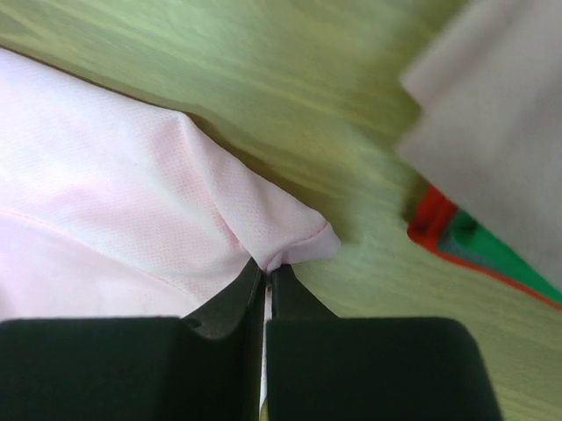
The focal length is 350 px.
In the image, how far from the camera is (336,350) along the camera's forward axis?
0.103ft

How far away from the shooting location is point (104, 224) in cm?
16.1

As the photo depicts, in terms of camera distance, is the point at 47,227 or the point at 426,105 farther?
the point at 47,227

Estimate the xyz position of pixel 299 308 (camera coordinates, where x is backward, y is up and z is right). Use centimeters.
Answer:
(-8.5, -2.4, 0.4)

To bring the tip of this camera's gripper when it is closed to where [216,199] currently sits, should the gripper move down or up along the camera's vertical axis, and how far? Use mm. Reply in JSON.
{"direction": "up", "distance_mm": 25}

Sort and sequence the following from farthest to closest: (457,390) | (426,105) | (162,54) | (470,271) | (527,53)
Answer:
(470,271)
(162,54)
(426,105)
(527,53)
(457,390)

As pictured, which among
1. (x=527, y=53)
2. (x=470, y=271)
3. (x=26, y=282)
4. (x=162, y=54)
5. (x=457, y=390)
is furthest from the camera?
(x=26, y=282)

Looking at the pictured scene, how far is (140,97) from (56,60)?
1.47 inches

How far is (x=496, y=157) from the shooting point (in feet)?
0.22

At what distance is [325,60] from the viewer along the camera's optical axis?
13.3 cm

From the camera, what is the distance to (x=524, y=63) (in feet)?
0.21

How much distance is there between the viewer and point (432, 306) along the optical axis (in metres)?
0.17

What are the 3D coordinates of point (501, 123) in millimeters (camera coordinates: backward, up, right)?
(-65, 17, 42)

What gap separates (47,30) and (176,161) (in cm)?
7.2

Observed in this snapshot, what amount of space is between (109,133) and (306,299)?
112 mm

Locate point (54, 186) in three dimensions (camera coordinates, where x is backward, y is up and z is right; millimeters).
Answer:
(-158, 12, -106)

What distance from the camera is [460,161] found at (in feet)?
0.23

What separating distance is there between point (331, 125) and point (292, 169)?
2.5cm

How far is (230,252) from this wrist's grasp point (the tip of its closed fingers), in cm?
1.9

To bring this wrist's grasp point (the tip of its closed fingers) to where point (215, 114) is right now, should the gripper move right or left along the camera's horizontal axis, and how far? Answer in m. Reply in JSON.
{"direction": "left", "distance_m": 0.022}

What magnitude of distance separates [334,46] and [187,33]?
0.06 metres

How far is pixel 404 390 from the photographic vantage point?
0.03 m

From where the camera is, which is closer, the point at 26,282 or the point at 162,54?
the point at 162,54

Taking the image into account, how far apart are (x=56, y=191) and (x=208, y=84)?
0.290 ft

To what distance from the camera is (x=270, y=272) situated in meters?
0.12

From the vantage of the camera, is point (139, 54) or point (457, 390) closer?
point (457, 390)

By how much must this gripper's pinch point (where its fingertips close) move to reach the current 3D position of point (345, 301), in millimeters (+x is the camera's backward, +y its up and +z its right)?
(-22, -25, 37)
